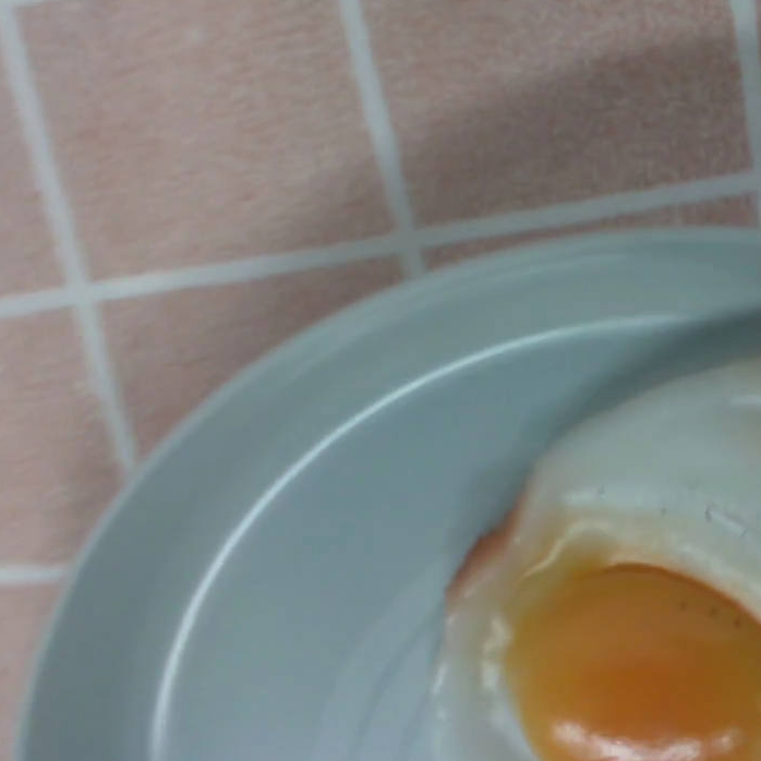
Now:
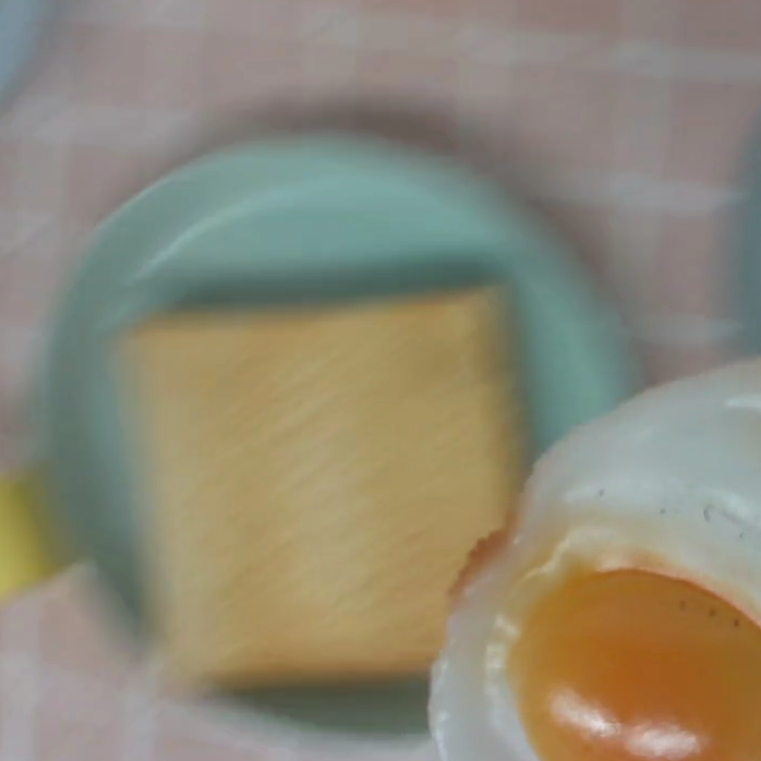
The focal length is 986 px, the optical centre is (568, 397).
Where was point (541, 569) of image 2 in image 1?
moved
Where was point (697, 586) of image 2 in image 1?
moved
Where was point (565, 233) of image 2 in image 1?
out of view
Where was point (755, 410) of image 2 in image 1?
moved
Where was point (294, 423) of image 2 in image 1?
out of view
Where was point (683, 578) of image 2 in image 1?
moved
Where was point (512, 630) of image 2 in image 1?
moved
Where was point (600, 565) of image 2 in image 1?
moved
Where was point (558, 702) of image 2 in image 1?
moved
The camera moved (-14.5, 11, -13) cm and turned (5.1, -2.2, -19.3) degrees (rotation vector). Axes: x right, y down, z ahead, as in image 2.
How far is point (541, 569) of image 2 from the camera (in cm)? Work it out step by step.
Match in image 1: it moved, so can't triangulate
Depth by eye ≈ 11.9 cm
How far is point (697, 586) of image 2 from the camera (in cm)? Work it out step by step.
Match in image 1: it moved, so can't triangulate
Depth by eye ≈ 11.3 cm
